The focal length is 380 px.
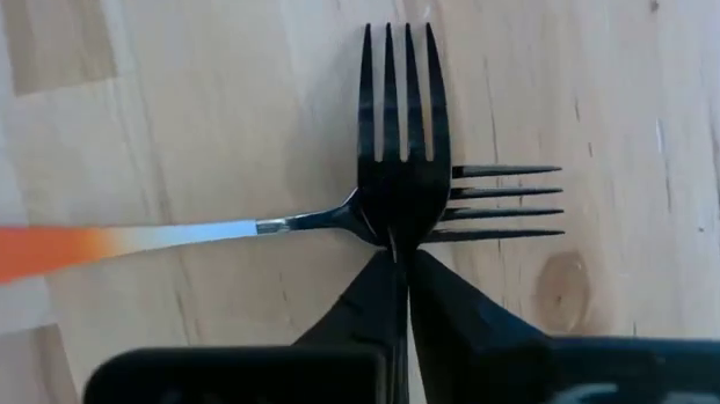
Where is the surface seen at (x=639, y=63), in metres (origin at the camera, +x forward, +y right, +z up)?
(0.097, 0.074, 0.037)

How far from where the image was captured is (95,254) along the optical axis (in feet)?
0.35

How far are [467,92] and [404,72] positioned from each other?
1.8 centimetres

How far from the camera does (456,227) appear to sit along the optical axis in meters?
0.10

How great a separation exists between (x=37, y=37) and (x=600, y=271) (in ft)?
0.55

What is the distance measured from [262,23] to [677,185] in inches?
4.74

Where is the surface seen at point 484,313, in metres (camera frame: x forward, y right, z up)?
(0.067, 0.022, -0.020)

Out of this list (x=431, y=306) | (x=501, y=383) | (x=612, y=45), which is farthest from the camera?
(x=612, y=45)

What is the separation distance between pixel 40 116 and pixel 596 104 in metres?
0.15

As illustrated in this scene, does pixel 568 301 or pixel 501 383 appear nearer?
pixel 501 383

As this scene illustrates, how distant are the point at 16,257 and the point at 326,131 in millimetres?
97

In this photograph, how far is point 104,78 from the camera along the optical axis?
10.3 cm

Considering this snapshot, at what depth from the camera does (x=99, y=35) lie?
0.10 m

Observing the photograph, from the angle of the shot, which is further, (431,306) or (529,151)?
(529,151)

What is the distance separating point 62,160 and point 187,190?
0.04 m

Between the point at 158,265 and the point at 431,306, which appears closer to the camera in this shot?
the point at 431,306

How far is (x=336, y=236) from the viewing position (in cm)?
10.5

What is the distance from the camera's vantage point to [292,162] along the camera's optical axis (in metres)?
0.10

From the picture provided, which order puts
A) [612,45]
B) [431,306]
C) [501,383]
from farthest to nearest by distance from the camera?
[612,45] → [431,306] → [501,383]

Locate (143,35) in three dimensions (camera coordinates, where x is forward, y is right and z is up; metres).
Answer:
(0.101, -0.059, 0.045)

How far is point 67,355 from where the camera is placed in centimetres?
11.2

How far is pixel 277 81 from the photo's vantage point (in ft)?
0.33

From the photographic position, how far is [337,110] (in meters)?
0.10
